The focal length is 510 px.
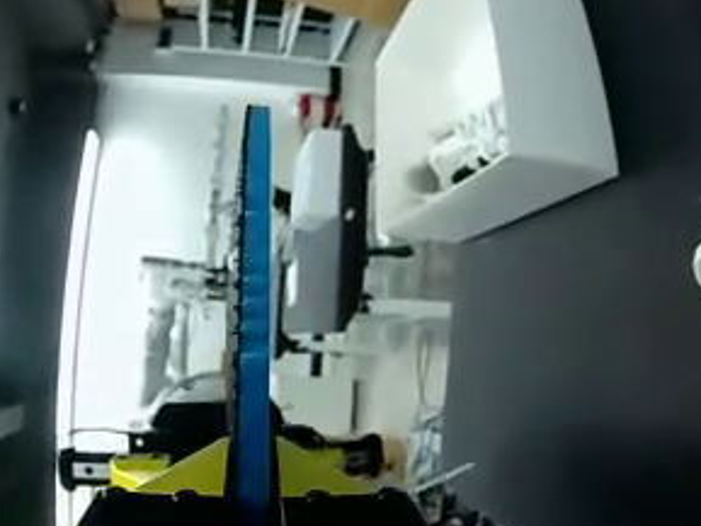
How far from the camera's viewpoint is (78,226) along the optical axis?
4.584 meters

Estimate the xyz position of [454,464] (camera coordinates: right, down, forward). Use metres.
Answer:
(0.170, 0.308, 0.744)

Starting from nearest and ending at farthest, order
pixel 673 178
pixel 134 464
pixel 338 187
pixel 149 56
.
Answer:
pixel 134 464
pixel 673 178
pixel 338 187
pixel 149 56

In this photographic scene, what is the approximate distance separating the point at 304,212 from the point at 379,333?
184.7 cm

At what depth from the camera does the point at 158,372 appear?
1.505 m

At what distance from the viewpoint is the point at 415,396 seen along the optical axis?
2.851 m

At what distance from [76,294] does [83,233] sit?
617 mm

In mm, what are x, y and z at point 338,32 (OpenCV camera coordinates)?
(-58, -2367, 4934)

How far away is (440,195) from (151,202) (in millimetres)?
4800

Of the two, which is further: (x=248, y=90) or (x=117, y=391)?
(x=248, y=90)

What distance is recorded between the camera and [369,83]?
4364 millimetres

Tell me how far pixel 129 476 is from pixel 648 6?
557mm

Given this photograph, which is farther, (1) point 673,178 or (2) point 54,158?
(2) point 54,158

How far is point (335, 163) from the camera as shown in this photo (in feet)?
5.747

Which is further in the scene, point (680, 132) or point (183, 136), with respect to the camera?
point (183, 136)

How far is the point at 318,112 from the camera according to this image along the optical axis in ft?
17.960

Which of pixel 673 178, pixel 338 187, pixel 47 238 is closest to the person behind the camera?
pixel 673 178

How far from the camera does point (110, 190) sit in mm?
4777

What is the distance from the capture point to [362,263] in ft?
5.502

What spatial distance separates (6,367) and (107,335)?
114.8 cm

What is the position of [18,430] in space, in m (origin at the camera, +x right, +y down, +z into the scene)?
(-3.249, 1.721, 4.155)

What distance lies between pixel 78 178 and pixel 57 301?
1.280 m

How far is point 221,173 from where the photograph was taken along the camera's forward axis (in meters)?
4.163
